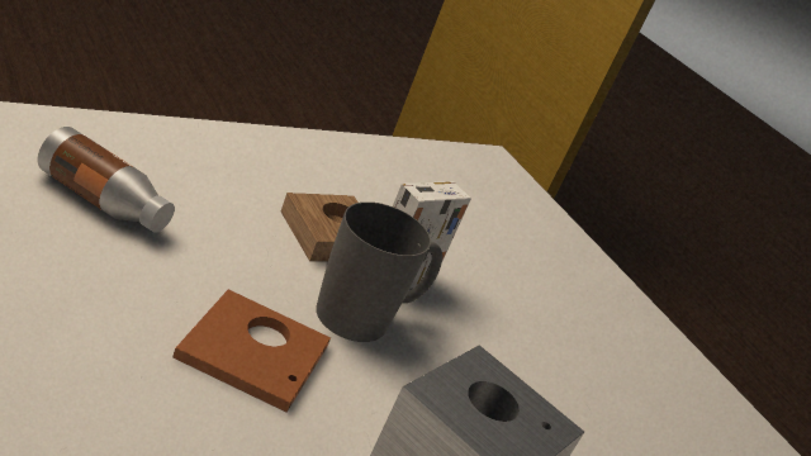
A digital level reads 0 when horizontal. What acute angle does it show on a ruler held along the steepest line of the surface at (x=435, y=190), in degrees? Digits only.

0

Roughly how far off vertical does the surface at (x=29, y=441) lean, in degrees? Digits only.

90

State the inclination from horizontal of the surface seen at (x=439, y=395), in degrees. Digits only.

0

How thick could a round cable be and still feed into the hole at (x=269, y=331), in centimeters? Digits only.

3.6

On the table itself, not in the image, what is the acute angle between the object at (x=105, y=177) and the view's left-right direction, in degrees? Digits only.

28

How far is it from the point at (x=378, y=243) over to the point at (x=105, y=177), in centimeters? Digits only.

24.3

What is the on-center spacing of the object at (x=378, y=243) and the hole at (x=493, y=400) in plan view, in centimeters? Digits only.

17.9

